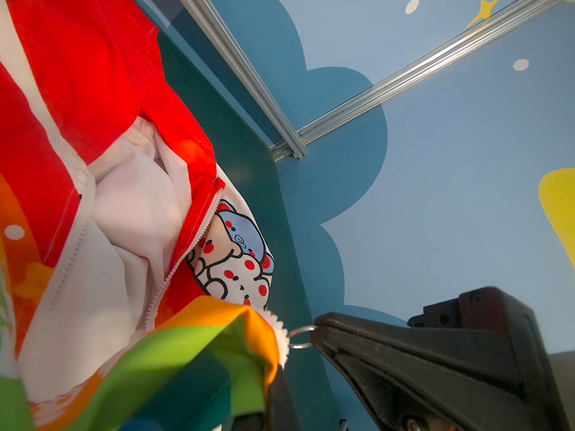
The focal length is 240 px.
spatial distance the point at (73, 303) to the point at (410, 116) (centimetres) = 72
the point at (103, 209) distance from viewpoint (centimetres) = 16
depth of the point at (410, 116) (centimetres) = 64
the point at (295, 90) distance to camera (centimetres) = 61
distance camera to the point at (384, 358) (centimetres) = 10
depth at the point at (63, 322) (centimetres) = 12
shallower of the point at (265, 361) and the point at (73, 303) = point at (265, 361)
